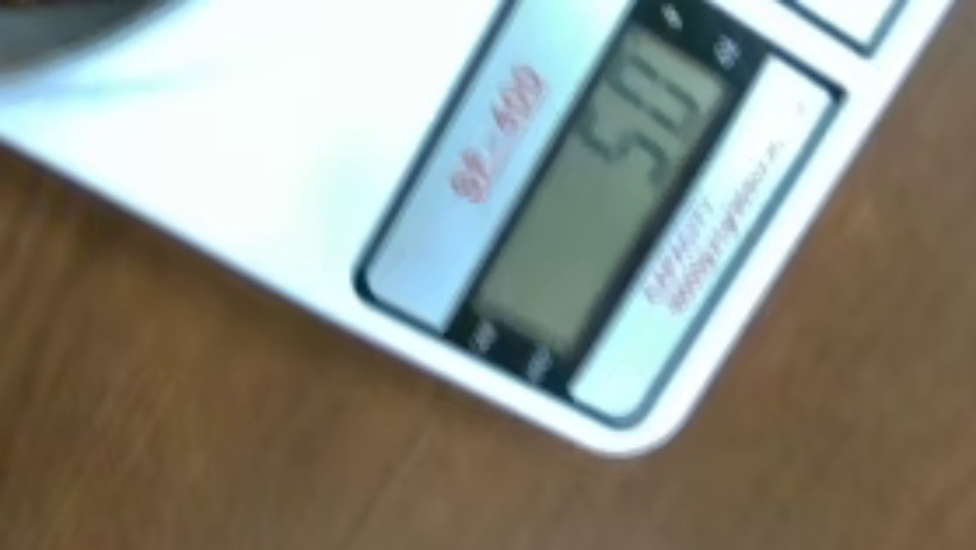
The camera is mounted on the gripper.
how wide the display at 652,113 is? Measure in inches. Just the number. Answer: 0.7
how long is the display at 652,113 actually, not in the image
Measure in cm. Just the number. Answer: 5.1
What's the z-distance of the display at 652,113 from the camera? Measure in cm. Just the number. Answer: 18.1
